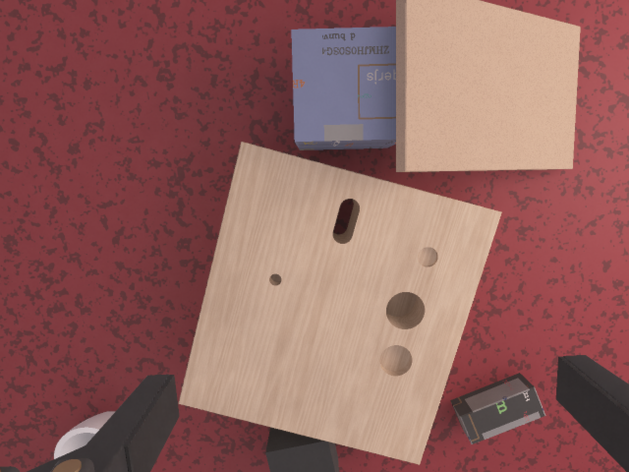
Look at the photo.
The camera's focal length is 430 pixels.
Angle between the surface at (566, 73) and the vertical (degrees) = 60
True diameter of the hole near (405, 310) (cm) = 3
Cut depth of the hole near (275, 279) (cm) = 1
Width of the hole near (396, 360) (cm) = 2
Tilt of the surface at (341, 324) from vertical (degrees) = 90
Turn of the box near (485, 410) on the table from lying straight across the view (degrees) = 24
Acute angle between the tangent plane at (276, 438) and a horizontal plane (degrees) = 90
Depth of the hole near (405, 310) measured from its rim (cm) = 3
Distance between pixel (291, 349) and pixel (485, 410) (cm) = 16
